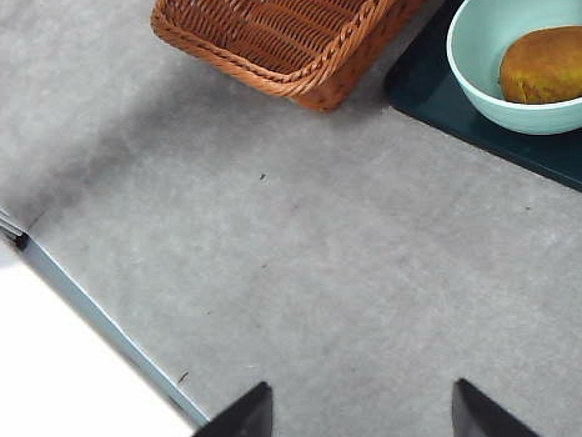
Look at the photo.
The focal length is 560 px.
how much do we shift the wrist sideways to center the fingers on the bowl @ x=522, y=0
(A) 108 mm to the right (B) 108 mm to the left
A
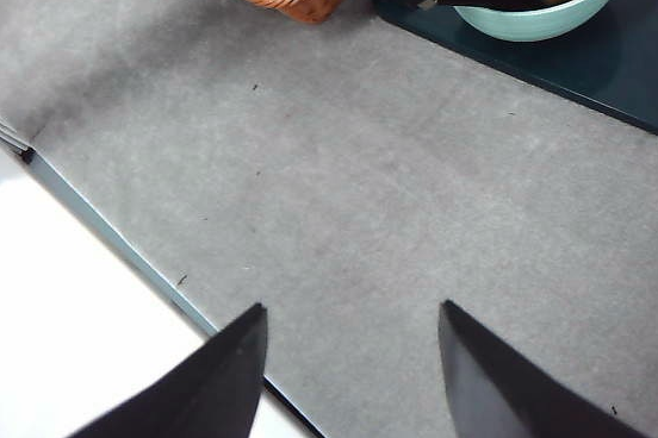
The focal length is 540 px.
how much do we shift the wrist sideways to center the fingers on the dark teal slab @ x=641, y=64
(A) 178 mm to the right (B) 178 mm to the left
A
